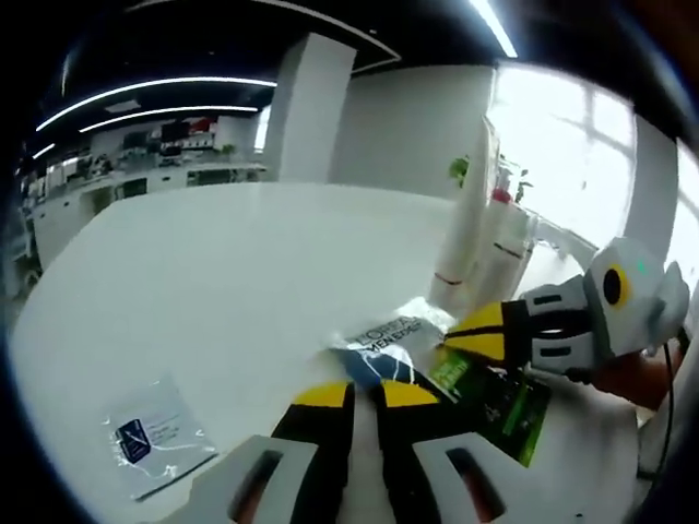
<question>Is point <218, 98> more remote from the camera than point <299, 367>? Yes or no?</question>
<answer>yes</answer>
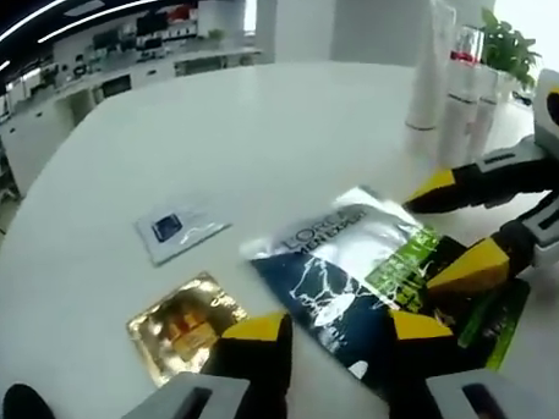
<question>Is point <486, 255> more remote from the camera than point <288, 262>? Yes or no?</question>
<answer>no</answer>
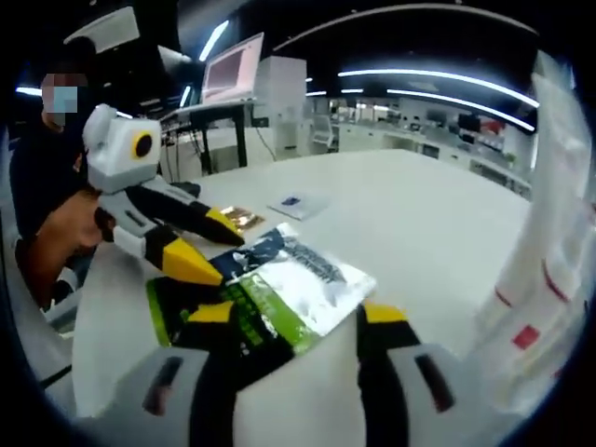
<question>Is point <263, 182> more remote from the camera than point <387, 98>? Yes or no?</question>
<answer>no</answer>
